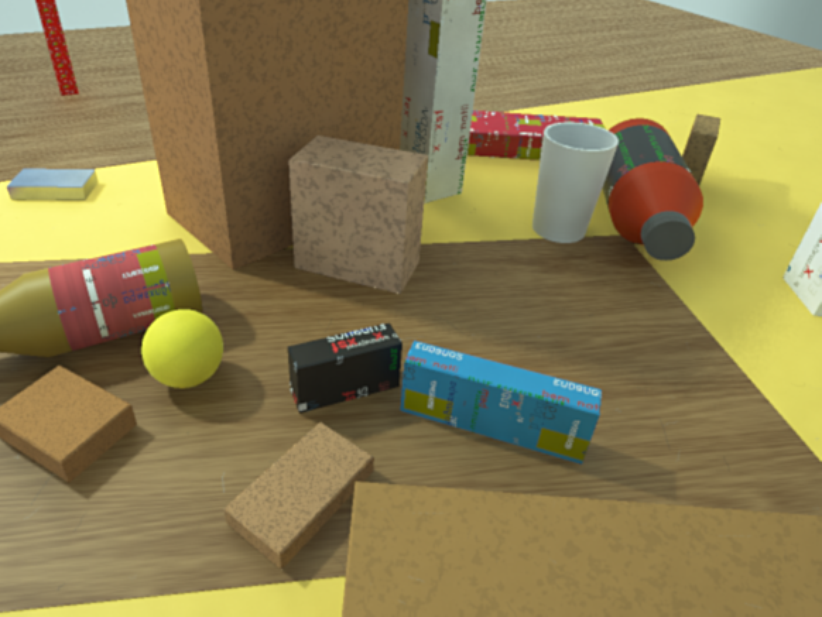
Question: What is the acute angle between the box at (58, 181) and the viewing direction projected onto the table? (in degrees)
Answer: Roughly 82 deg.

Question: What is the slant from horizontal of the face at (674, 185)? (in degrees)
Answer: Roughly 32 deg.

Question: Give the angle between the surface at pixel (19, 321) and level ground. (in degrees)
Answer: Roughly 60 deg.

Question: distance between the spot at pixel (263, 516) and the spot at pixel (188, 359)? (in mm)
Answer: Roughly 87 mm.

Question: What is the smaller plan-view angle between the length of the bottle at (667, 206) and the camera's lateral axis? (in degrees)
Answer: Roughly 83 deg.

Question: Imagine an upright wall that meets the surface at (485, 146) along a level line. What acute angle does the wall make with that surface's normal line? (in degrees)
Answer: Roughly 90 deg.

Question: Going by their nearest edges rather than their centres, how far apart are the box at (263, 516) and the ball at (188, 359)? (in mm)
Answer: Roughly 62 mm.

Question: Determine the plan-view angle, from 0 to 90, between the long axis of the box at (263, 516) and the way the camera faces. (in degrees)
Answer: Roughly 32 deg.

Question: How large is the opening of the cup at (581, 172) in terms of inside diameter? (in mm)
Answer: Roughly 45 mm.

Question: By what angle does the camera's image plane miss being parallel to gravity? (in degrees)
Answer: Roughly 38 deg.

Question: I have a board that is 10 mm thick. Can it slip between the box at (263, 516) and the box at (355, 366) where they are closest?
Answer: Yes.

